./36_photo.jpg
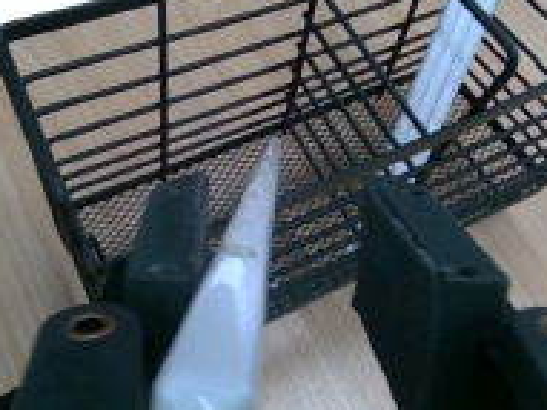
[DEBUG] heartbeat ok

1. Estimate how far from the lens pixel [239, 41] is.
0.354 metres
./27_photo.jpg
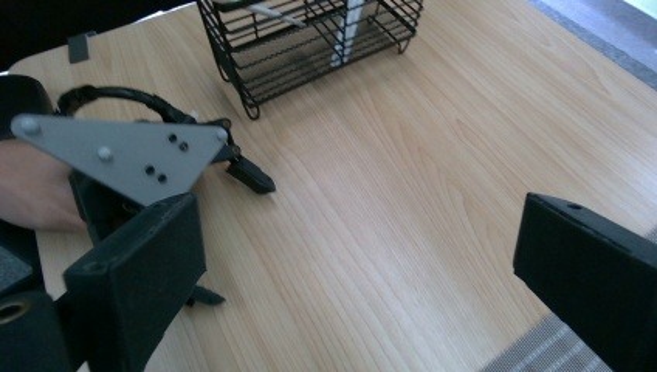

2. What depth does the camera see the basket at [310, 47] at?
0.392 metres
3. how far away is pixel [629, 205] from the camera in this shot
0.295 metres
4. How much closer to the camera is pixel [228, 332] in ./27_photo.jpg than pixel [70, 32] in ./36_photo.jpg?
0.101 metres
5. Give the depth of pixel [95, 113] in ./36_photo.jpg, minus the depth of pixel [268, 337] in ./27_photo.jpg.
0.072 metres
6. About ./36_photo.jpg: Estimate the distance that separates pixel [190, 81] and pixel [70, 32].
0.079 metres
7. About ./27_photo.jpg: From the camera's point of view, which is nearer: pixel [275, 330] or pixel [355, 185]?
pixel [275, 330]
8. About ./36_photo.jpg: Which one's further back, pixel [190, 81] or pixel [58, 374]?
pixel [190, 81]
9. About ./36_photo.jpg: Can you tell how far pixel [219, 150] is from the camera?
0.305 metres
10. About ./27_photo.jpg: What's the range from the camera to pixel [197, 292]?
0.244 metres
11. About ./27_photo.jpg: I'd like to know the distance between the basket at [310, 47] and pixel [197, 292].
0.291 metres
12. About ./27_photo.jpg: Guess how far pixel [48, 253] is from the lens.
0.274 metres
